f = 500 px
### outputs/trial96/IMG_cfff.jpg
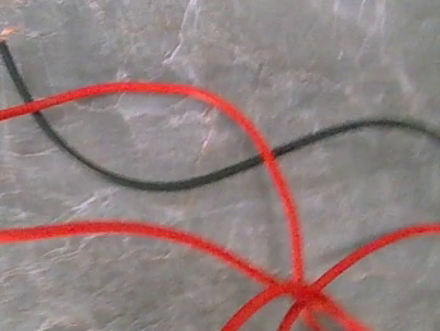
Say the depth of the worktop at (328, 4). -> Around 0.190 metres
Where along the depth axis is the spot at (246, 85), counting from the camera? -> Around 0.183 metres
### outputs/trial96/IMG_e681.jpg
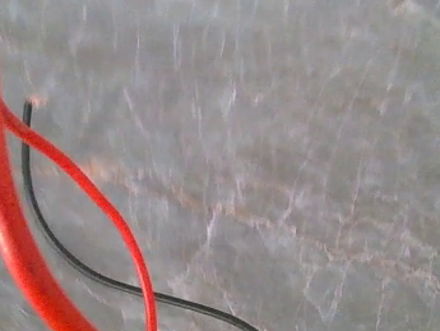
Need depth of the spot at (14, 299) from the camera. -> Around 0.193 metres
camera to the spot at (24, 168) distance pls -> Around 0.207 metres
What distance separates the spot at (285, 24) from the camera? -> Around 0.272 metres
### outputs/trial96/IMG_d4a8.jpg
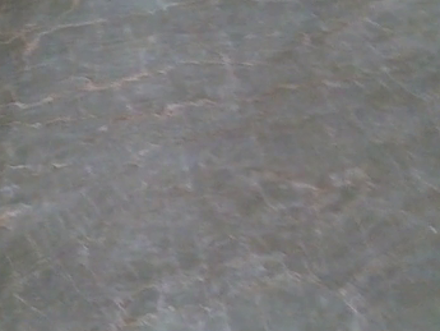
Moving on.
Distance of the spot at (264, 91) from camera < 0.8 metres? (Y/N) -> Y
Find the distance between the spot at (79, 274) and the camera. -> Around 0.318 metres
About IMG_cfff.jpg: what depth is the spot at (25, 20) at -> Around 0.178 metres
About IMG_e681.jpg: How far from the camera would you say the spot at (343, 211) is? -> Around 0.254 metres
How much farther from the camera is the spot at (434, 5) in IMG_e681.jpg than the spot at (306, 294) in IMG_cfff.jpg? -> 0.138 metres
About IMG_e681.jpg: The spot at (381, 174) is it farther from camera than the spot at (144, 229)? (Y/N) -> Y
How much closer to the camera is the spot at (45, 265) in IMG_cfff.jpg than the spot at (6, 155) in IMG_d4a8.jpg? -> 0.197 metres
